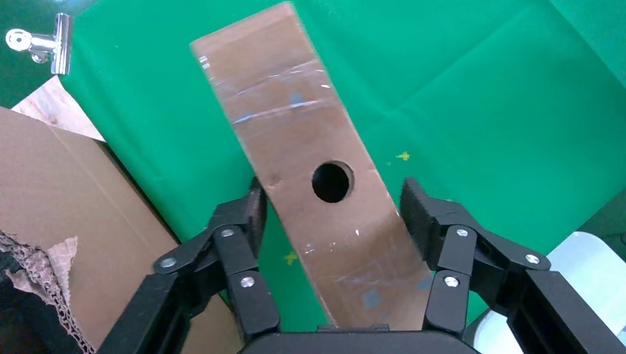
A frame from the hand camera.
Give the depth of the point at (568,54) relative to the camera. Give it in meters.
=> 0.395m
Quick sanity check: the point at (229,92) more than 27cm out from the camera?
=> no
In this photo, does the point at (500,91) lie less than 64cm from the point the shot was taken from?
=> yes
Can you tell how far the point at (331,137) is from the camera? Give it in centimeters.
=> 15.7cm
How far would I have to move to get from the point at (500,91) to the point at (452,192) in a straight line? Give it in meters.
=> 0.138m
